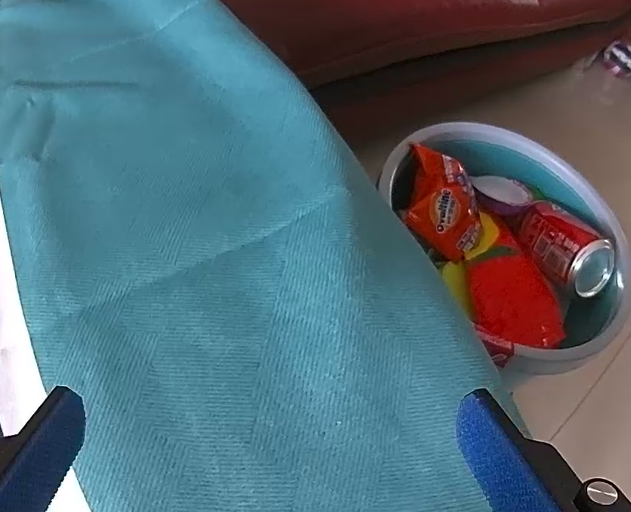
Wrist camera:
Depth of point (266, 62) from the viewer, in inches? 11.8 inches
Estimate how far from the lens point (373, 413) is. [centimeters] 18.1 centimeters
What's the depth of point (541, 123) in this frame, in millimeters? 1191 millimeters
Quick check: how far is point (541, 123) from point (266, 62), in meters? 1.156 meters
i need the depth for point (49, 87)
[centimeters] 28.7 centimeters
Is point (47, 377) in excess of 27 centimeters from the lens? Nope
